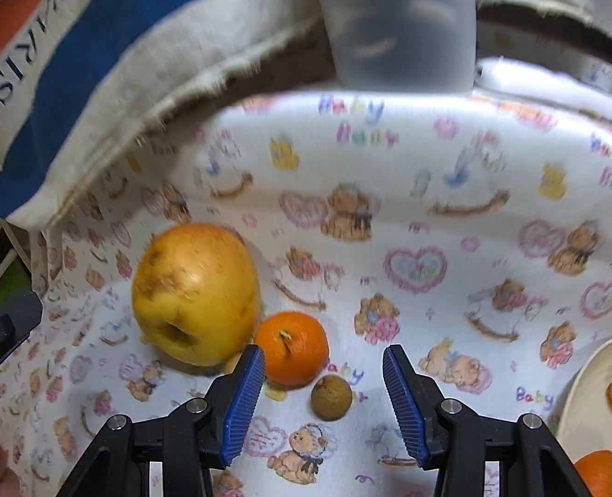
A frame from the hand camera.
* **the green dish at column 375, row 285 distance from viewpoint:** not in view
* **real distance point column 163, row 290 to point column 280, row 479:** 121mm
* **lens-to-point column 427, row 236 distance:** 138mm
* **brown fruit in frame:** true
